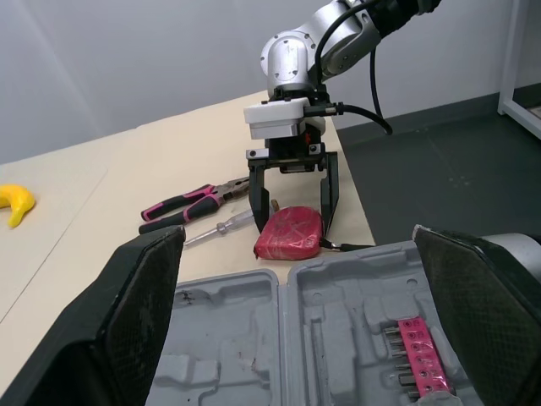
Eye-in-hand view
Q1. Tell me the distance from the viewpoint to the point at (22, 226).
A1. 50.5 cm.

Q2. What is the direct line distance between the point at (194, 300) and the point at (225, 362)?
A2. 6.7 cm.

Q3. The point at (269, 268) is it farther from camera than the point at (322, 371)? (Y/N)
A3. Y.

